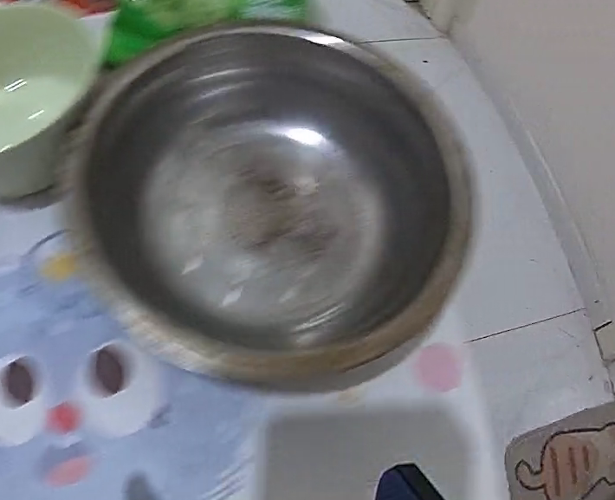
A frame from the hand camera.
Input: the depth at the spot at (144, 472)? A rough figure will do. Don't use digits.
Output: Two hundred seventeen millimetres.
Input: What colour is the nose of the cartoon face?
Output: Red
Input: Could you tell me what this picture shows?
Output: A round, shiny bowl sits on a mat with a cartoon face, with a pale green bowl beside it and a white tiled floor around them.
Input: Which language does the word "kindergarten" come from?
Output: German
Input: The smaller steel bowl at pixel (275, 214) — depth? A rough figure will do. Don't use digits.
Output: Two hundred seventy-nine millimetres.
Input: What's the camera depth reading for the spot at (360, 194)? A rough figure will do. Don't use digits.
Output: Two hundred eighty-eight millimetres.
Input: Tell me how far into the scene the spot at (275, 477) sits, measured from the camera. A rough figure will do. Don't use digits.
Output: Two hundred twenty-five millimetres.
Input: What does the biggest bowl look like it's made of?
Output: It looks like it's made of metal, probably stainless steel.
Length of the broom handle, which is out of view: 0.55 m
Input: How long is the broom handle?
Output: The broom handle is 0.55 m long.
